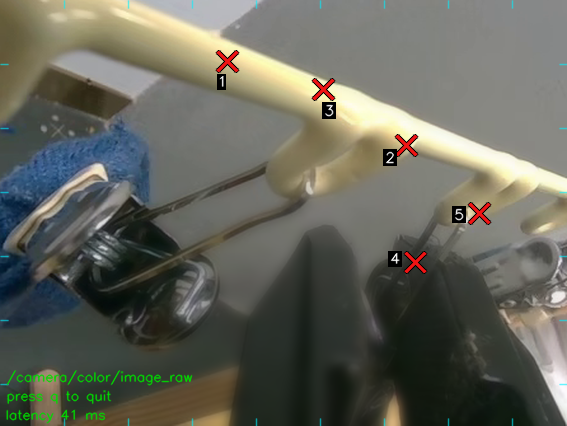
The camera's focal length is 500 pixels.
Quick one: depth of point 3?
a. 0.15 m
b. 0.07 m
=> b. 0.07 m
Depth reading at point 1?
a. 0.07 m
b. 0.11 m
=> a. 0.07 m
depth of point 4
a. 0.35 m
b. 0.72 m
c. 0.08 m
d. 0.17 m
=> c. 0.08 m
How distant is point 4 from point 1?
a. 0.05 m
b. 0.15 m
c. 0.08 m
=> a. 0.05 m
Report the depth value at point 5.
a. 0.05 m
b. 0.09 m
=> b. 0.09 m
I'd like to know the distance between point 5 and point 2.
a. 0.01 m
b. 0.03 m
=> b. 0.03 m
